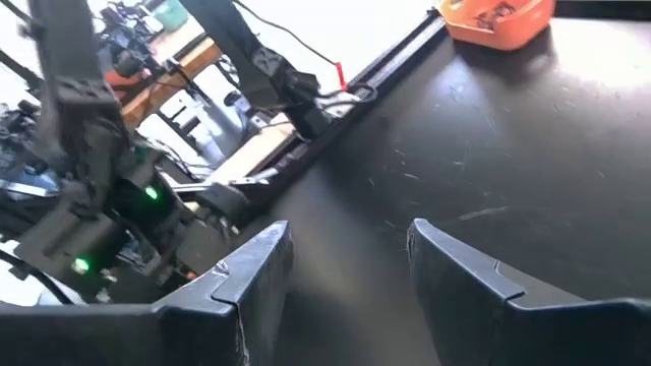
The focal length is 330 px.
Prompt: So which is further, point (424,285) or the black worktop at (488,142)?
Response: black worktop at (488,142)

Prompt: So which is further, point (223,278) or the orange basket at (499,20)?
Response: orange basket at (499,20)

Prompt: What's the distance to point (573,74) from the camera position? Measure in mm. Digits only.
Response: 411

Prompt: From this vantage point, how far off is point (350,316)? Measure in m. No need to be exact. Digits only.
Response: 0.36

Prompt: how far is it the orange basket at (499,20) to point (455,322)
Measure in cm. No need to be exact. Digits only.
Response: 51

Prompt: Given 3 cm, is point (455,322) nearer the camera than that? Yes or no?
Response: No

